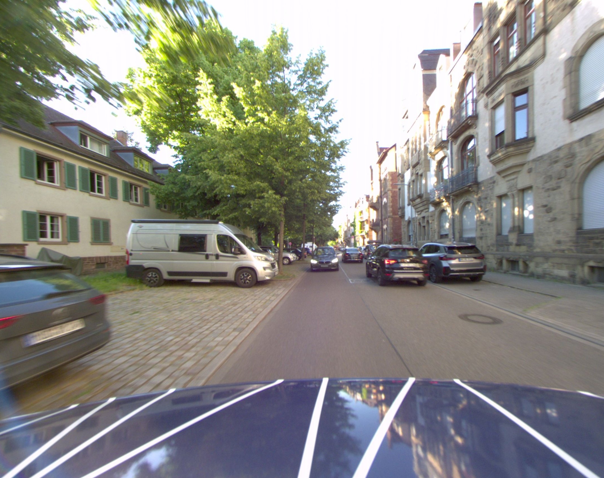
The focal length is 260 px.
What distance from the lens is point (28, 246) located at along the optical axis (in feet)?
41.9

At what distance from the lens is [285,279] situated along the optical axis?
40.0 feet

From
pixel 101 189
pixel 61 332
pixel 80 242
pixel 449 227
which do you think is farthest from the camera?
pixel 101 189

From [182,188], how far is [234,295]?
1080cm

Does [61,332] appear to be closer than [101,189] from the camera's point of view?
Yes

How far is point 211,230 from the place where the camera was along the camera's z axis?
383 inches

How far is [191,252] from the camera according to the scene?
1070cm

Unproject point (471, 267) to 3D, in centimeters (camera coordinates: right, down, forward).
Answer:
(617, 103, 865)

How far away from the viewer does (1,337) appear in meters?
2.37

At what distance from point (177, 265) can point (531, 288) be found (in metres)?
12.4

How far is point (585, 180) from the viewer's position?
7.28 m

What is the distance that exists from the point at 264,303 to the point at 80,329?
15.9 feet

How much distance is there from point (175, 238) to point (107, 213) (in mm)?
10225

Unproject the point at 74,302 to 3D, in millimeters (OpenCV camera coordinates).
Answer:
(-2585, 738, 3186)

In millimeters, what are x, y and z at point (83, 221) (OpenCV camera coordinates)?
(-11911, -890, 15434)

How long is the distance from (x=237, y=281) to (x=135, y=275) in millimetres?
3682

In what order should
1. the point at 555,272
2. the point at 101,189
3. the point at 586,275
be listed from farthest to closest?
1. the point at 101,189
2. the point at 555,272
3. the point at 586,275

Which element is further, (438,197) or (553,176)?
(438,197)

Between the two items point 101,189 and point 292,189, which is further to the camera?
point 101,189

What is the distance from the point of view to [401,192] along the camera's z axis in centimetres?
2642

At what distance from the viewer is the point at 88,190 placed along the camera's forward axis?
621 inches

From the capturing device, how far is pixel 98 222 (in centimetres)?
1631

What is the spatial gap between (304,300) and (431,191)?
1606cm
